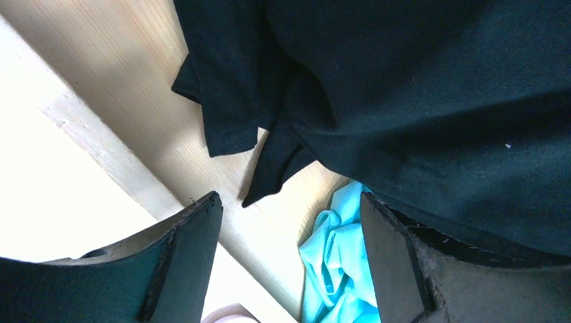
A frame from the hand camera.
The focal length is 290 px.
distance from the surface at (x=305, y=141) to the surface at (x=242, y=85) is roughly 6 centimeters
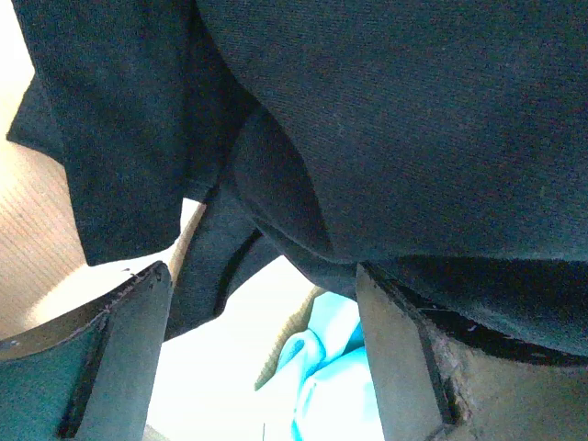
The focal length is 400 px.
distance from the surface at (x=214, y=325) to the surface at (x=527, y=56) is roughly 17 centimeters
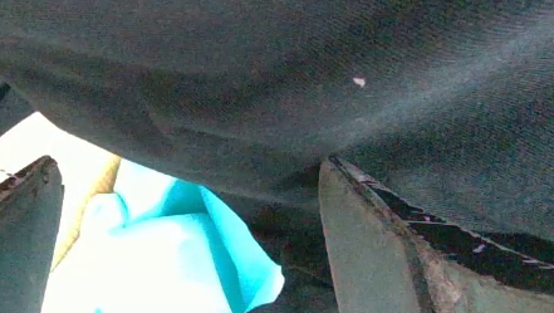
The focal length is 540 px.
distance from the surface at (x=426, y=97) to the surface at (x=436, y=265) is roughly 4 centimeters
